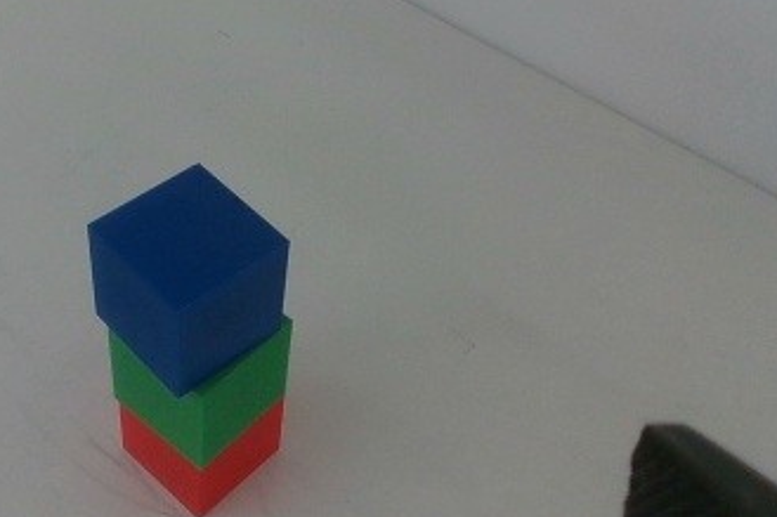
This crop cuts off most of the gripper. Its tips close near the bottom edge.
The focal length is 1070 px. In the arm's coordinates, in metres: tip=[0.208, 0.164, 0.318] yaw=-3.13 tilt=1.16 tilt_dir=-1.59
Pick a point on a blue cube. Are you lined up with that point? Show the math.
Blue cube: at (187, 253)
Going straight down, the gripper lands: below the picture
Error right in the picture ~ -0.020 m
Error up in the picture ~ 0.193 m
Picture right, in the arm's axes = (cos(yaw), sin(yaw)) = (cos(-3.13), sin(-3.13)) = (-1.000, -0.012)
Picture up, in the arm's axes = (-sin(yaw), cos(yaw)) = (0.012, -1.000)
Move = error right * picture right + error up * picture up = -0.020 * (-1.000, -0.012) + 0.193 * (0.012, -1.000) = (0.022, -0.193) m
Goal = tip + move = (0.208, 0.164) + (0.022, -0.193) = (0.230, -0.029) m
Length of the move = sqrt(0.022**2 + (-0.193)**2) = 0.194 m
Lined up (within 0.02 m)? 0.194 >= 0.02, so no
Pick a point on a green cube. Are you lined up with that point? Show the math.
Green cube: at (201, 419)
Going straight down, the gripper lands: below the picture
Error right in the picture ~ -0.012 m
Error up in the picture ~ 0.169 m
Picture right, in the arm's axes = (cos(yaw), sin(yaw)) = (cos(-3.13), sin(-3.13)) = (-1.000, -0.012)
Picture up, in the arm's axes = (-sin(yaw), cos(yaw)) = (0.012, -1.000)
Move = error right * picture right + error up * picture up = -0.012 * (-1.000, -0.012) + 0.169 * (0.012, -1.000) = (0.014, -0.169) m
Goal = tip + move = (0.208, 0.164) + (0.014, -0.169) = (0.222, -0.005) m
Length of the move = sqrt(0.014**2 + (-0.169)**2) = 0.170 m
Lined up (within 0.02 m)? 0.170 >= 0.02, so no
